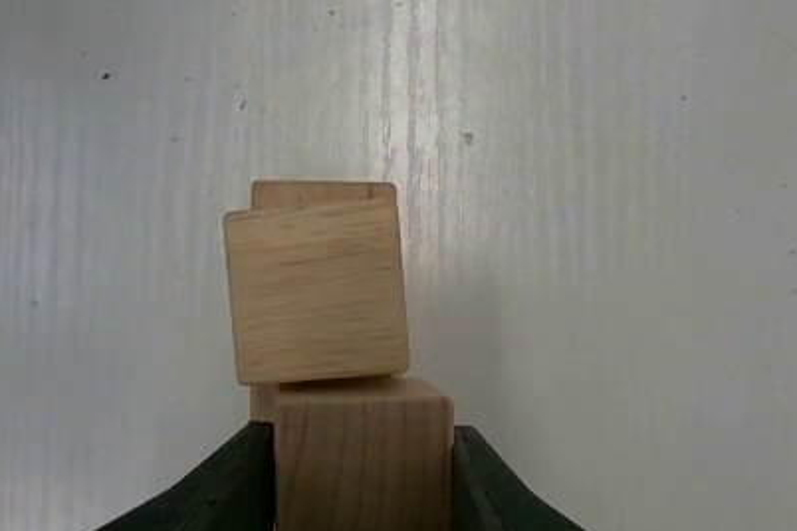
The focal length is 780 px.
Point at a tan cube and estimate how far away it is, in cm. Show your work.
Position in the image: (316, 270)
Edges: (230, 300), (404, 285)
Size in pixels = sqrt((404 - 230)**2 + (300 - 285)**2) = 175 px
Physical size ~ 2.9 cm
Distance = focal length * physical size / size in pixels = 780 * 2.9 / 175 = 12.9 cm
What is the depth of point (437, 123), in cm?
17.2
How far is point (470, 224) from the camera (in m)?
0.17
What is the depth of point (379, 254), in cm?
13.1
